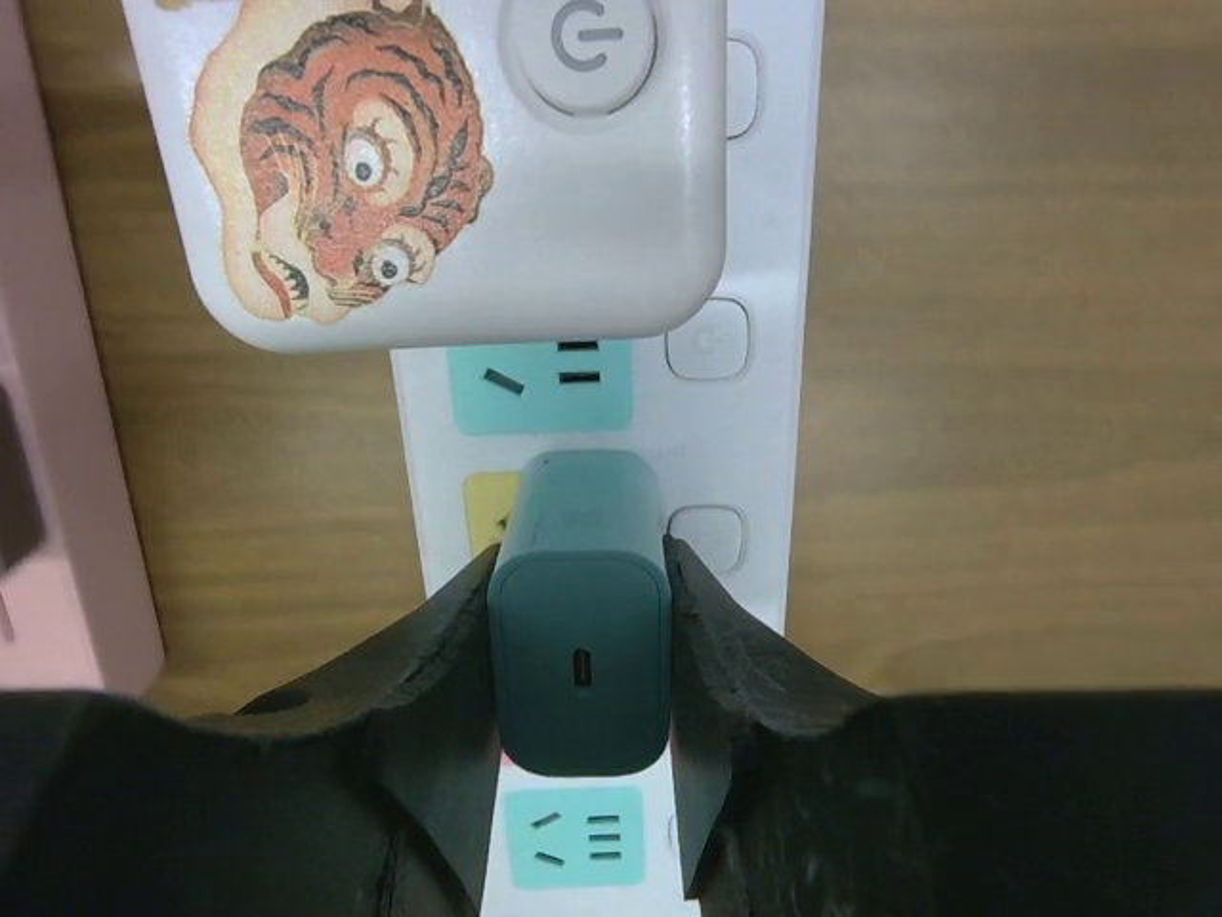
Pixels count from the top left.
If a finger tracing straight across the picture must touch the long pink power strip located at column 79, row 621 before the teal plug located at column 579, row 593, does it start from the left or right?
Left
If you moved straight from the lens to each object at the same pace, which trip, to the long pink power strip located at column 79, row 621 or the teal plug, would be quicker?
The teal plug
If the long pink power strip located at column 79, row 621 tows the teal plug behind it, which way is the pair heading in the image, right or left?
Left
